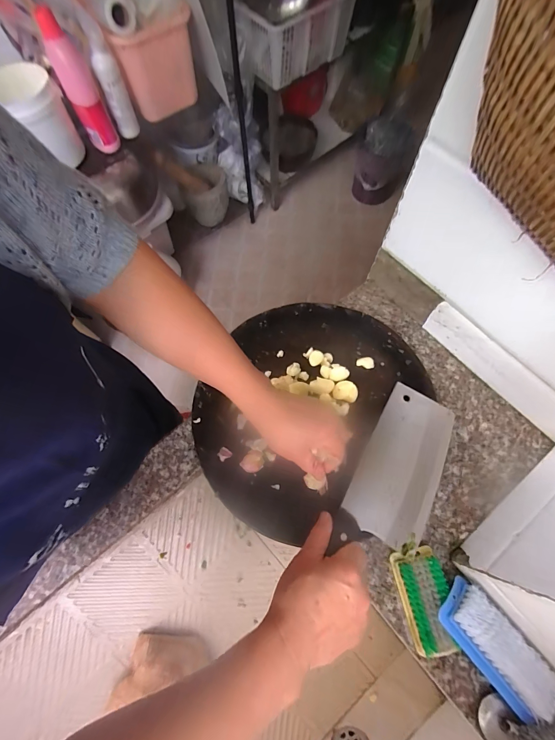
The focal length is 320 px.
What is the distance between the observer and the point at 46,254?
22.6cm

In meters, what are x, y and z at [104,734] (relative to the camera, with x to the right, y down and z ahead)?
(-0.118, 0.250, 0.208)

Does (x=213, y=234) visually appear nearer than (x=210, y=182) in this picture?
No

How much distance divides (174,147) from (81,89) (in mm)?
471

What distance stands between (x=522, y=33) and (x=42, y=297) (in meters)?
0.352

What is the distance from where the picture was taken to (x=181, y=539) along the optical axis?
429 millimetres

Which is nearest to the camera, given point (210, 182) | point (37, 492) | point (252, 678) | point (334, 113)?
point (37, 492)

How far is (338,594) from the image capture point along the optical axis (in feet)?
0.869

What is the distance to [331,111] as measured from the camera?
1.646 meters

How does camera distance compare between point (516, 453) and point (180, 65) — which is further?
point (180, 65)

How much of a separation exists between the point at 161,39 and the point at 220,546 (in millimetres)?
1109

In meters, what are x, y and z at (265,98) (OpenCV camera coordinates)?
(-0.042, -0.928, 1.137)

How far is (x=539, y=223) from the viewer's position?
9.19 inches

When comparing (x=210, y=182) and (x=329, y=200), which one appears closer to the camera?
(x=210, y=182)

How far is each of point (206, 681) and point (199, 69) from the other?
56.32 inches

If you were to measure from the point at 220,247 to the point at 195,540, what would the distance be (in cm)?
127.1

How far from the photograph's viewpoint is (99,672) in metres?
0.395

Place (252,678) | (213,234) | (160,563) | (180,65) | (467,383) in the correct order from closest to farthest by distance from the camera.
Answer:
(252,678)
(160,563)
(467,383)
(180,65)
(213,234)

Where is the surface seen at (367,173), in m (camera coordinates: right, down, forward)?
(0.385, -0.842, 1.430)

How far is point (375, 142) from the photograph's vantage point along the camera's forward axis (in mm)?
1316

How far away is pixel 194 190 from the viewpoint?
1.245 m

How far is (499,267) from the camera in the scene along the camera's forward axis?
0.402 m

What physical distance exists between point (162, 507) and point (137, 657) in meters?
0.179
